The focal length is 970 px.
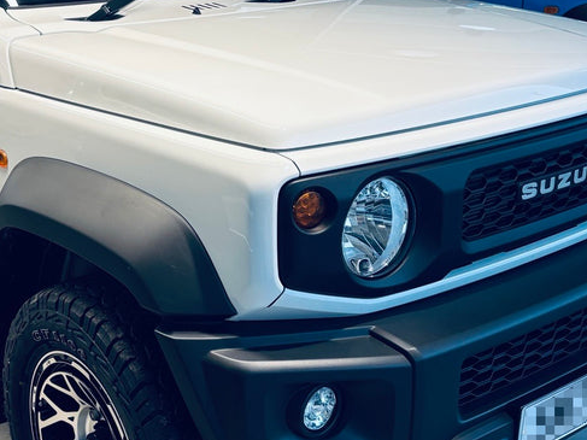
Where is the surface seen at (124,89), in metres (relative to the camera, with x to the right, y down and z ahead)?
(-0.32, -0.25, 1.85)

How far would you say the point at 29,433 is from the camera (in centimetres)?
215

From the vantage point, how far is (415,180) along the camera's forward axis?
1.73 meters

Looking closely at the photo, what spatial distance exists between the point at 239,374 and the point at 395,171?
437 millimetres

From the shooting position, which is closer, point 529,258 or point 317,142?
point 317,142

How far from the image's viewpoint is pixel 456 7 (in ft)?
9.06

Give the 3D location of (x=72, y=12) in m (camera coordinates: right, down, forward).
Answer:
(-0.52, -0.49, 2.27)

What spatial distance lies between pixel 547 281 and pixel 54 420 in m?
1.06

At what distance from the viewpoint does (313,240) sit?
1.62 m

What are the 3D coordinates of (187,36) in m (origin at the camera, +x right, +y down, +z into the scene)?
(-0.24, -0.41, 2.15)

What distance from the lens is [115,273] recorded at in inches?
67.5

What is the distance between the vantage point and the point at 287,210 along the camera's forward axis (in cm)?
159

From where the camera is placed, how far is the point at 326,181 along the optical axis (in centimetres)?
160

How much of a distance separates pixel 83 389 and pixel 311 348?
1.83 feet

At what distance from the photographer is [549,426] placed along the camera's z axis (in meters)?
1.93

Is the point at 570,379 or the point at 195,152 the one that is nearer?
the point at 195,152

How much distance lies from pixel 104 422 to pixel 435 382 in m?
0.69

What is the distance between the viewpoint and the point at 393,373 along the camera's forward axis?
1.64 meters

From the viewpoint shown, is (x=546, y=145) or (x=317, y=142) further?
(x=546, y=145)

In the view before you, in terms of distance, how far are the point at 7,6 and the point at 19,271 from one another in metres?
0.62

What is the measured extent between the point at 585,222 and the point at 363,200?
2.14 ft
